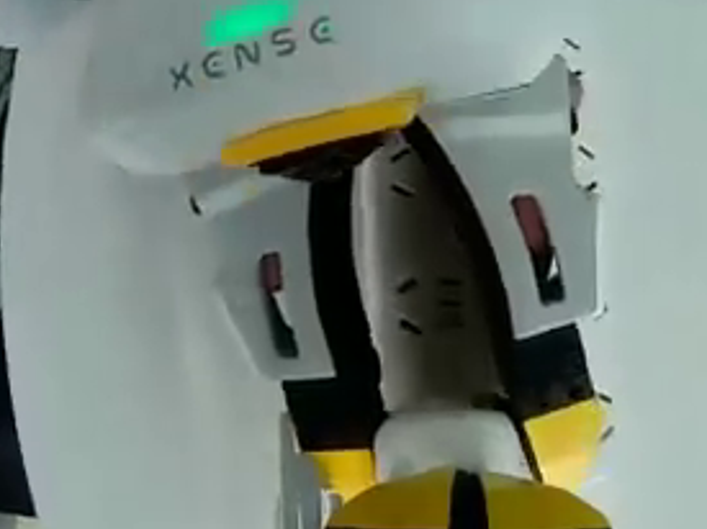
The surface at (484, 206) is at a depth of 0.12 m.
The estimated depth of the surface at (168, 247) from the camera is 0.21 m.
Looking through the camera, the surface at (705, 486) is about 0.20 m away.
